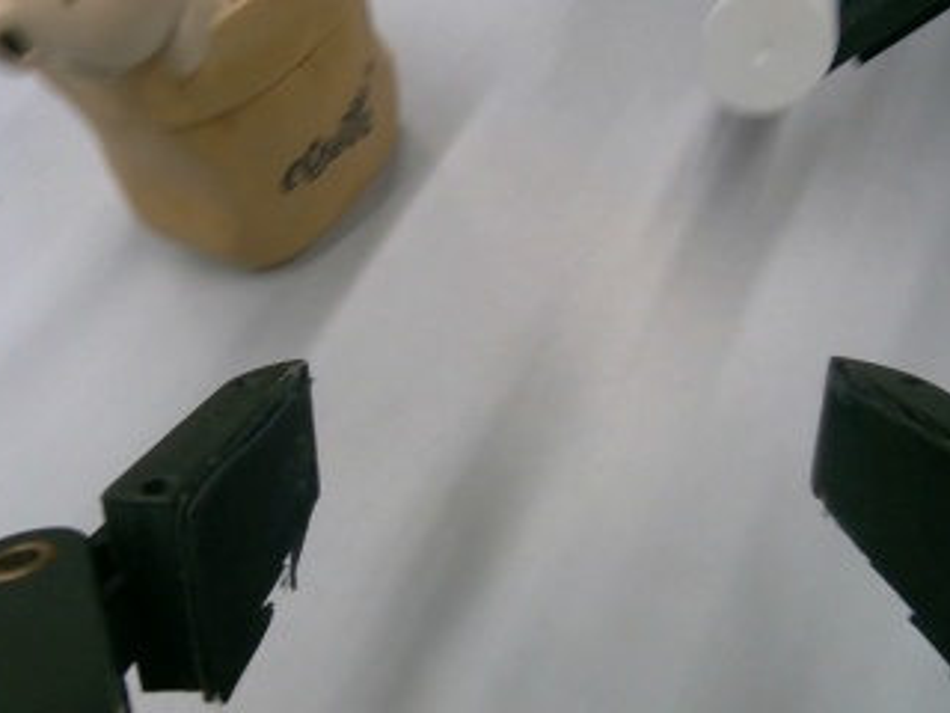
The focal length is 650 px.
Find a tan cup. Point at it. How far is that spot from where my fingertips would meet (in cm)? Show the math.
Where the fingertips would meet: pixel (551, 399), depth ≈ 11.4 cm
Tan cup: pixel (247, 144), depth ≈ 14.7 cm
Forward = object depth - fingertip depth = 14.7 - 11.4 = 3.3 cm
Right of the fingertips ≈ -6.7 cm
Down from the fingertips ≈ -5.6 cm
Total distance = sqrt(forward^2 + right^2 + down^2) = sqrt(3.3^2 + (-6.7)^2 + (-5.6)^2) = 9.3 cm
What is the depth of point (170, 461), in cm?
6.8
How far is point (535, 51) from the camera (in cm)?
21.7
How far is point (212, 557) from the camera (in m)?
0.067
